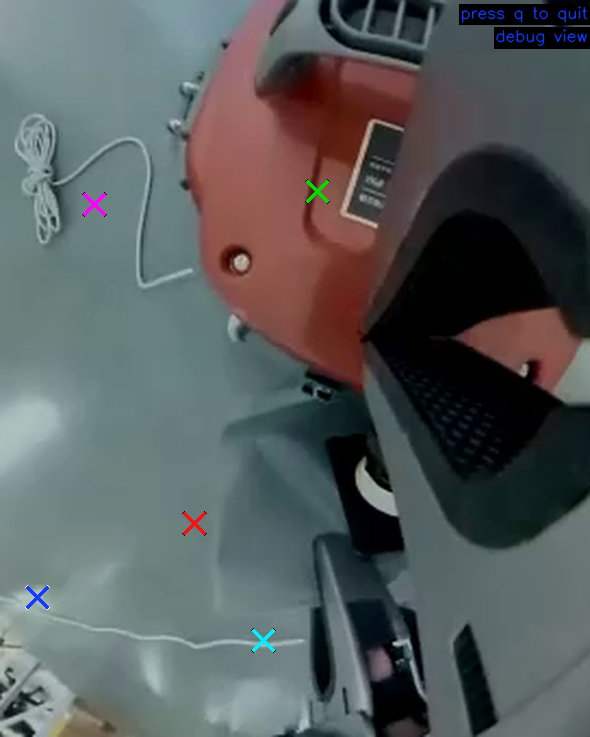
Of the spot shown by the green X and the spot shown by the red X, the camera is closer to the spot shown by the green X.
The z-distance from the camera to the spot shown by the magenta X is 0.51 metres.
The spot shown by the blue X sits 0.83 metres from the camera.
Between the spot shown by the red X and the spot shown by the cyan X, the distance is 0.41 metres.
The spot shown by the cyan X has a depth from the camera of 0.74 metres.
